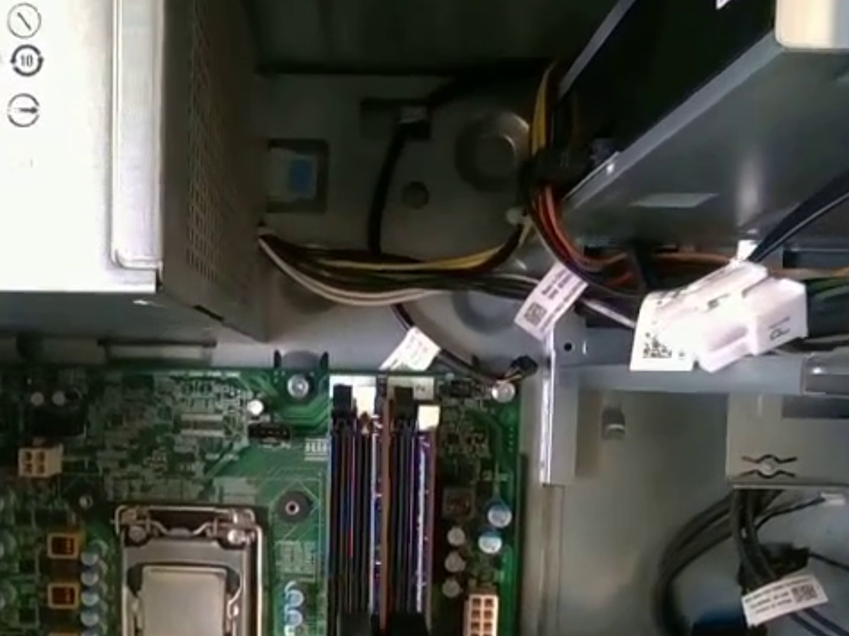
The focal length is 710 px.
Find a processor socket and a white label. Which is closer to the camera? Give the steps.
Processor socket: pixel (190, 558), depth: about 25.2 cm
White label: pixel (792, 593), depth: about 22.5 cm
Compare the depths: 22.5 < 25.2
Closer: white label
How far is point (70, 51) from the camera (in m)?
0.11
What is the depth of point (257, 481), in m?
0.25
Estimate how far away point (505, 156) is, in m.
0.26
